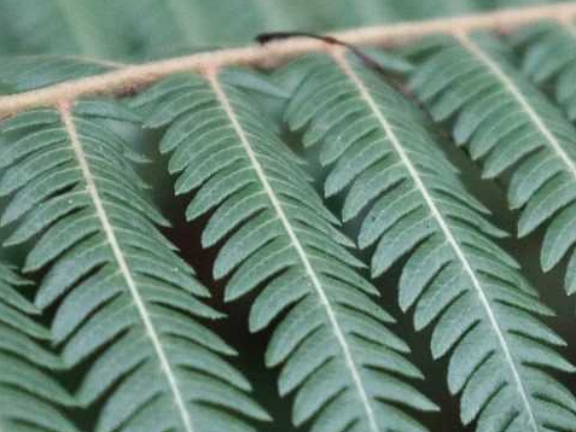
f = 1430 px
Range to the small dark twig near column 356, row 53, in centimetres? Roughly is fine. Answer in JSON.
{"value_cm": 19}
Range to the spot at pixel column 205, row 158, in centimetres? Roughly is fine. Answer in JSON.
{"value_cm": 17}
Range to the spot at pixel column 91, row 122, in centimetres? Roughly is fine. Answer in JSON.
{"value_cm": 17}
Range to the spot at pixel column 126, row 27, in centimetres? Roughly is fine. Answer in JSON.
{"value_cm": 24}
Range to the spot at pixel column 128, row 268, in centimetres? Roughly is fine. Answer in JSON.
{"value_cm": 16}
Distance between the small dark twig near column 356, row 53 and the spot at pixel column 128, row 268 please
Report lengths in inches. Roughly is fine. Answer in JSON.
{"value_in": 2}
